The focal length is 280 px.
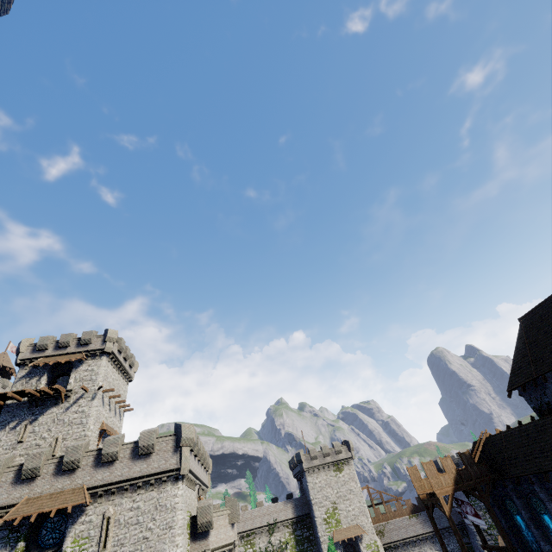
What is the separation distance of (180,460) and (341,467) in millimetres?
40799

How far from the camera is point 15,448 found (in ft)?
94.9

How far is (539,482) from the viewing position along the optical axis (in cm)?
2200

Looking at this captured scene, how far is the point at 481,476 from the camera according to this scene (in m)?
24.7

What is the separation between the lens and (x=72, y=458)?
23719 millimetres

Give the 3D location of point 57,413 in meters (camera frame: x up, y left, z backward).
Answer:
(-15.65, 24.88, -31.41)

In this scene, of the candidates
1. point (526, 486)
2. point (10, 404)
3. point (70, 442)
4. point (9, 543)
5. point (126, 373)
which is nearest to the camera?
point (9, 543)

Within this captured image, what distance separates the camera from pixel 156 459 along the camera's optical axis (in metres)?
24.6

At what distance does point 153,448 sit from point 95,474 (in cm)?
476

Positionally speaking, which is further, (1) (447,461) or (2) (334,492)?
(2) (334,492)

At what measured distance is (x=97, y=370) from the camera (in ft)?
115

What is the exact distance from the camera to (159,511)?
893 inches

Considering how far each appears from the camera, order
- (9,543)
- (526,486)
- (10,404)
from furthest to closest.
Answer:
1. (10,404)
2. (526,486)
3. (9,543)

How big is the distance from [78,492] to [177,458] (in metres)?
7.74

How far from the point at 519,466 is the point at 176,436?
30.1 meters

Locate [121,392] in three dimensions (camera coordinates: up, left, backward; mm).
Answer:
(-16990, 22508, -40125)

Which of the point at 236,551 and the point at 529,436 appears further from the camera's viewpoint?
the point at 236,551

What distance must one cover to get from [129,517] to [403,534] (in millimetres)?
49755

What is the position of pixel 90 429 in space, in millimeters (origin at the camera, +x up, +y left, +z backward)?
(-17135, 20706, -30891)

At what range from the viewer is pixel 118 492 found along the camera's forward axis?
23.2 metres

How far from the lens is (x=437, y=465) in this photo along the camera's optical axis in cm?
5116

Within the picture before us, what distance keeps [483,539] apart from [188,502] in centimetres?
2637

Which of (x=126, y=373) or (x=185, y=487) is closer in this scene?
(x=185, y=487)
